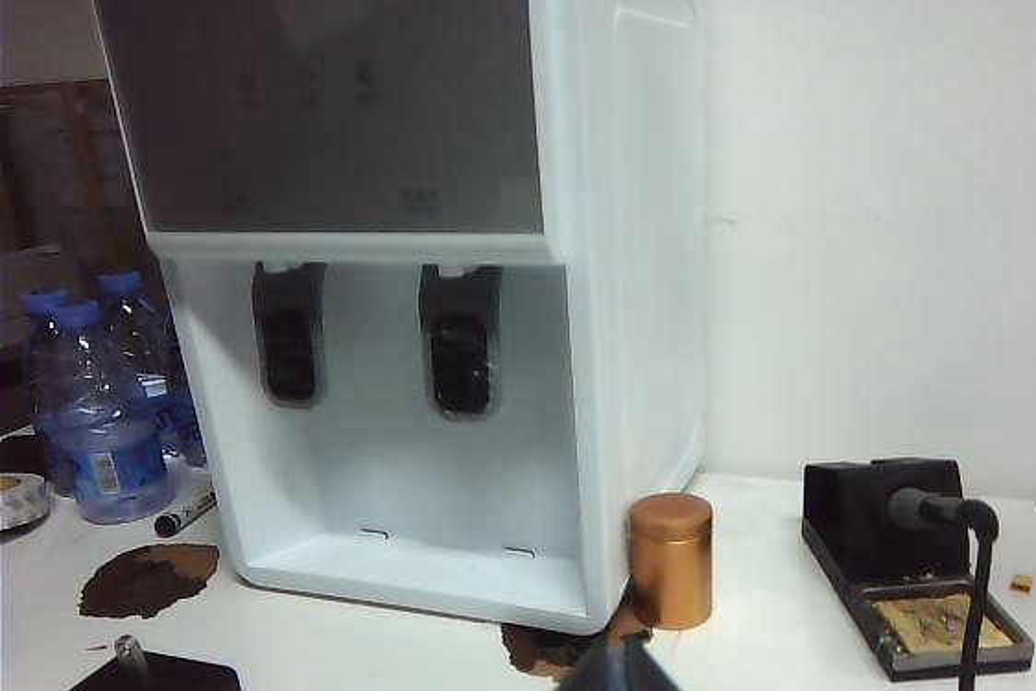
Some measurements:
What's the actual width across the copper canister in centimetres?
4.7cm
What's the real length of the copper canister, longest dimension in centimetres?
7.6cm
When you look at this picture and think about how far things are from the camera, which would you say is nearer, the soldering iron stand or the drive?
the drive
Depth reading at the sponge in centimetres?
44.0cm
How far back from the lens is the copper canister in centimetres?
45.2cm
